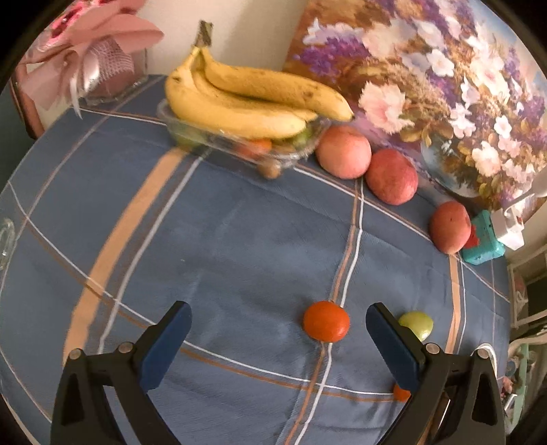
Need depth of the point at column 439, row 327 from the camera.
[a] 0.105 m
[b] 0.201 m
b

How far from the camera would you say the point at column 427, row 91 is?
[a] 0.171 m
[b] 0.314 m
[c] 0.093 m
a

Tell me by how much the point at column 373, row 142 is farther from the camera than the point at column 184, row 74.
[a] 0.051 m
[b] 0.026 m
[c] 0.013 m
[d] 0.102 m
d

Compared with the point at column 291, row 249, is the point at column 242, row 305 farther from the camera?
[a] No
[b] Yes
a

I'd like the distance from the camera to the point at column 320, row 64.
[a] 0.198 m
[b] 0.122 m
a

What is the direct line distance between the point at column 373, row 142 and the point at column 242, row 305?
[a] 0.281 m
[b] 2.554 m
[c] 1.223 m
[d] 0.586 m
a

